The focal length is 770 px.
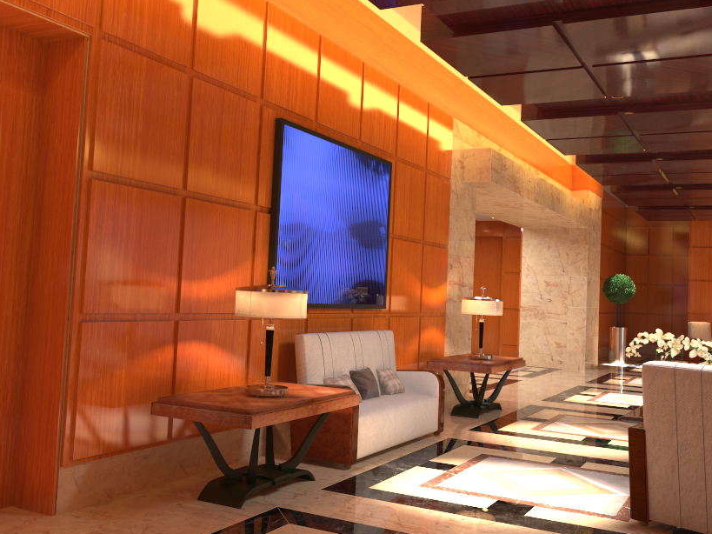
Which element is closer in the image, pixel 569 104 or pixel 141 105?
pixel 141 105

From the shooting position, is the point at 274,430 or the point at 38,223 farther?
the point at 274,430

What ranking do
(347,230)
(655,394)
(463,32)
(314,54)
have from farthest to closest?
1. (347,230)
2. (314,54)
3. (463,32)
4. (655,394)

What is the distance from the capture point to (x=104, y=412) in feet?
14.6

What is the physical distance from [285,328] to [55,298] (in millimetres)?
2156

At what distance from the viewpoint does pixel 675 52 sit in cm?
604

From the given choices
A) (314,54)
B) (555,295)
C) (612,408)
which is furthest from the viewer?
(555,295)

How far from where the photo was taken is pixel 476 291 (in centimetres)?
1776

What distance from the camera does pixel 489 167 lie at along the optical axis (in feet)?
31.5

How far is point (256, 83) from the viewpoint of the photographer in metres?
5.65

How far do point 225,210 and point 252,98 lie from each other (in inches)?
35.5

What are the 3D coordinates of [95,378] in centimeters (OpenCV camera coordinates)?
(-147, 63, 437)

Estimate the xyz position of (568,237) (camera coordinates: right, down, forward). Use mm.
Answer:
(4187, -577, 15189)

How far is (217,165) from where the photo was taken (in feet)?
17.3

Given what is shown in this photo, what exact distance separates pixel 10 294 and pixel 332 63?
11.4 feet

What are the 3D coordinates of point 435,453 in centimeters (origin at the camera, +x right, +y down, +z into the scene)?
(65, 151, 631)

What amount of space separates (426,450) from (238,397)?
2283 millimetres

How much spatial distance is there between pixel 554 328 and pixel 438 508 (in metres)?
11.1

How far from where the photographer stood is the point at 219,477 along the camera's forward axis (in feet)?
15.7

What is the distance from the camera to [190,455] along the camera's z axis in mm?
5198

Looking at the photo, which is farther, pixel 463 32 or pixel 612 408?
pixel 612 408

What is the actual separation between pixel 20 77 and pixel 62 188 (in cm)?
67

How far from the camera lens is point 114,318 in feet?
14.8
